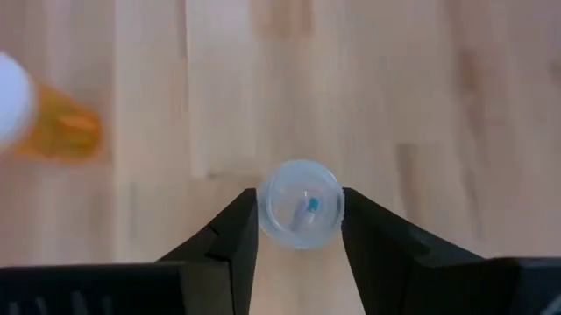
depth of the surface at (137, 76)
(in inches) Somewhere near 7.3 inches.
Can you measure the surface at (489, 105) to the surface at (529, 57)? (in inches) That's roughly 2.0 inches.
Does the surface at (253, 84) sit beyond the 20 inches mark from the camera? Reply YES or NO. NO
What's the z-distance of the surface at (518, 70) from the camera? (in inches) Estimated at 8.0 inches.
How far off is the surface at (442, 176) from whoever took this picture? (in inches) Roughly 7.4 inches from the viewpoint.
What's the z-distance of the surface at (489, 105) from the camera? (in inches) Roughly 7.8 inches from the viewpoint.
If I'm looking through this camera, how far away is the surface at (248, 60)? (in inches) 7.6 inches, roughly.
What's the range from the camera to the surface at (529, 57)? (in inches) 8.1 inches from the camera.
